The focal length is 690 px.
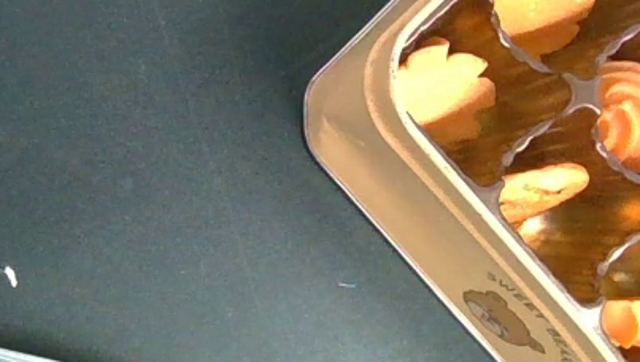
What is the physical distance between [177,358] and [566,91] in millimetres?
134

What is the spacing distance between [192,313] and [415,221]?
0.071 meters

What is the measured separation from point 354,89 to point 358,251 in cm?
6.4

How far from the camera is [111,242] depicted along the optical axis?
0.199 m

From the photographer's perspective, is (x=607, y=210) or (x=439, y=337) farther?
(x=439, y=337)

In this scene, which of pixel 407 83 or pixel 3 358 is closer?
pixel 3 358

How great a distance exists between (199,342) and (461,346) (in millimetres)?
91

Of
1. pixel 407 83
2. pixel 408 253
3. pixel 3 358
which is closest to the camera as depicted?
pixel 3 358

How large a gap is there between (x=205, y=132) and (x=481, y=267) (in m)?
0.089

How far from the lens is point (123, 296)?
0.654 ft

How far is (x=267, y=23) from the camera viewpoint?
0.225m

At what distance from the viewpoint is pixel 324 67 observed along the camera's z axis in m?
0.224

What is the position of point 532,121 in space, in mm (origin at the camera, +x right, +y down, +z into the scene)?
(58, -17, 207)

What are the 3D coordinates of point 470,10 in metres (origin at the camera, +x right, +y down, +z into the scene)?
(0.040, -0.047, 0.200)

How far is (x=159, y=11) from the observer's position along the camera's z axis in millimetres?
211

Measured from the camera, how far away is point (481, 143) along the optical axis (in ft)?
0.697

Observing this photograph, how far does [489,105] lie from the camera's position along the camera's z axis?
216mm

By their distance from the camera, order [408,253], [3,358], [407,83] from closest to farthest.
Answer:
[3,358] → [407,83] → [408,253]

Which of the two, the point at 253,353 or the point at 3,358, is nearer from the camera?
the point at 3,358

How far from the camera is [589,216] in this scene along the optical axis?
0.218m

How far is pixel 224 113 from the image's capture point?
21.7 centimetres

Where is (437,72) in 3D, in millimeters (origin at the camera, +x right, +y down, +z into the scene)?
(33, -31, 208)

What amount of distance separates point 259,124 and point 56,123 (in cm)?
6.3
